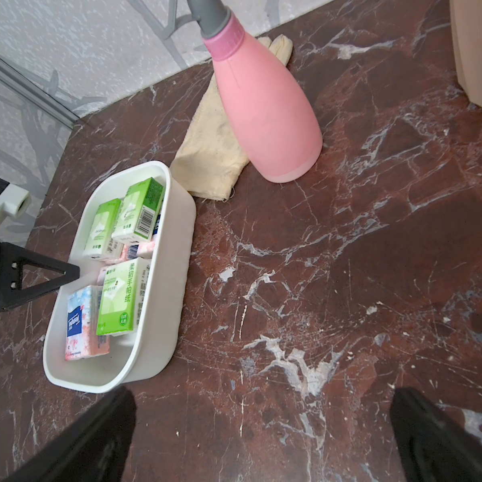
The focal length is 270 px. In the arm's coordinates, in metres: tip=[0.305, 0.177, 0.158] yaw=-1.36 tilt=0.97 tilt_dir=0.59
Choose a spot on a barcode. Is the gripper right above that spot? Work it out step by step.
Barcode: pixel (145, 222)
Spot straight below the gripper: (354, 382)
Offset right in the picture ≈ -0.211 m
Offset up in the picture ≈ 0.159 m
Picture right, in the arm's axes = (cos(yaw), sin(yaw)) = (cos(-1.36), sin(-1.36)) = (0.209, -0.978)
Picture up, in the arm's axes = (-sin(yaw), cos(yaw)) = (0.978, 0.209)
Move = offset right * picture right + offset up * picture up = -0.211 * (0.209, -0.978) + 0.159 * (0.978, 0.209) = (0.111, 0.240) m
Goal = tip + move = (0.305, 0.177) + (0.111, 0.240) = (0.416, 0.417) m
Length of the move = sqrt(0.111^2 + 0.240^2) = 0.264 m
Lined up (within 0.02 m)? 0.264 >= 0.02, so no
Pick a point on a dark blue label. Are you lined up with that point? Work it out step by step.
Dark blue label: pixel (76, 326)
Spot straight below the gripper: (354, 382)
Offset right in the picture ≈ -0.290 m
Offset up in the picture ≈ 0.050 m
Picture right, in the arm's axes = (cos(yaw), sin(yaw)) = (cos(-1.36), sin(-1.36)) = (0.209, -0.978)
Picture up, in the arm's axes = (-sin(yaw), cos(yaw)) = (0.978, 0.209)
Move = offset right * picture right + offset up * picture up = -0.290 * (0.209, -0.978) + 0.050 * (0.978, 0.209) = (-0.012, 0.294) m
Goal = tip + move = (0.305, 0.177) + (-0.012, 0.294) = (0.293, 0.471) m
Length of the move = sqrt((-0.012)^2 + 0.294^2) = 0.294 m
Lined up (within 0.02 m)? 0.294 >= 0.02, so no
